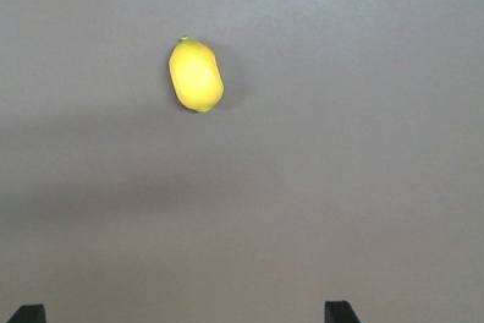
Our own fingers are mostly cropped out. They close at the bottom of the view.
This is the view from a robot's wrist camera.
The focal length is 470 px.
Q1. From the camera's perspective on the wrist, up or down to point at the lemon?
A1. For the fingers to point right at the lemon, the wrist-cam view says move up.

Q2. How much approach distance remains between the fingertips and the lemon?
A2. In the pointing direction, the distance still to close between the jaws and the lemon is 396 millimetres.

